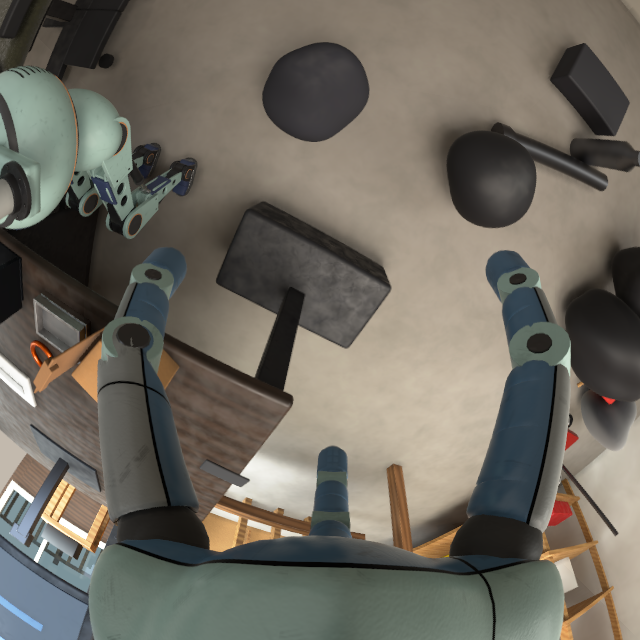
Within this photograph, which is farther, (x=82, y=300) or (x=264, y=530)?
(x=264, y=530)

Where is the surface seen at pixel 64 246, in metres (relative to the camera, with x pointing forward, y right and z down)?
(0.930, -1.094, -0.315)

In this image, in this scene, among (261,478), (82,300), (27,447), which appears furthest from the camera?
(261,478)

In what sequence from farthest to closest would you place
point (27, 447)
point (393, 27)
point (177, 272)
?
point (27, 447), point (393, 27), point (177, 272)

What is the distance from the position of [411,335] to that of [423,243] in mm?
427

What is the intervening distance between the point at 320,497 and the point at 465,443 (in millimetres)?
1982

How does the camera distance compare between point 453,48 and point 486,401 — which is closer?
point 453,48

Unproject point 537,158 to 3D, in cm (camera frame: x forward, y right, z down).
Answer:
(81.5, 82.8, -61.5)

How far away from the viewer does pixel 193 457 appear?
2.223ft

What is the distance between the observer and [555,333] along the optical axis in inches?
2.42

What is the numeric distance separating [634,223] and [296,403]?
2.158 m

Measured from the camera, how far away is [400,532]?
4.524 ft

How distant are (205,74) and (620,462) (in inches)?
165.52

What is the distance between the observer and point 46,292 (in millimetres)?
452

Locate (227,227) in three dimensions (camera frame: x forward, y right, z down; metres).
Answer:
(1.120, -0.369, -0.369)

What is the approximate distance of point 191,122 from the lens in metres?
0.907

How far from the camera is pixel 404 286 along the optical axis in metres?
1.206

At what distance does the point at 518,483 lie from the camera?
0.041 m

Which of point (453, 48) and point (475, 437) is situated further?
point (475, 437)

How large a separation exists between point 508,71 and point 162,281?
4.534 feet

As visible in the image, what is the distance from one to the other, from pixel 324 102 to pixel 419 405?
1.469m

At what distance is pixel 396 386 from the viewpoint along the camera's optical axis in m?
1.474

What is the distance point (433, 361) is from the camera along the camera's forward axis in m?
1.386
